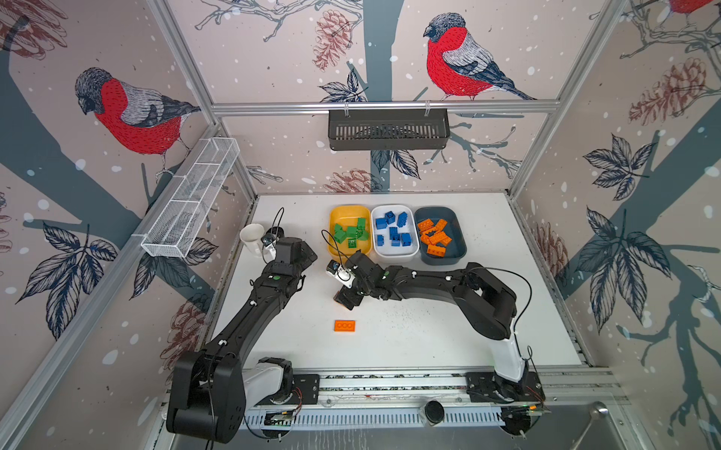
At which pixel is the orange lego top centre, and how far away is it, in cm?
(438, 251), 101.7 cm
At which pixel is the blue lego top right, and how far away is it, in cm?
(406, 239), 105.2 cm
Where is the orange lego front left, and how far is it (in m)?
(340, 325), 0.854 m
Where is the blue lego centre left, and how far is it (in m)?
(381, 223), 1.117 m
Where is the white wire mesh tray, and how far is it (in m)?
(212, 159), 0.915 m
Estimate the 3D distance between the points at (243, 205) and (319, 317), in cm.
65.8
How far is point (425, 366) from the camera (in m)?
0.795
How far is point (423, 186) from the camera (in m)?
1.254
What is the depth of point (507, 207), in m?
1.190
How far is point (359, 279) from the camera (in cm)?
73.3
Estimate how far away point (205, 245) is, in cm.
94.0
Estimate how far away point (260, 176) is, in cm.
120.5
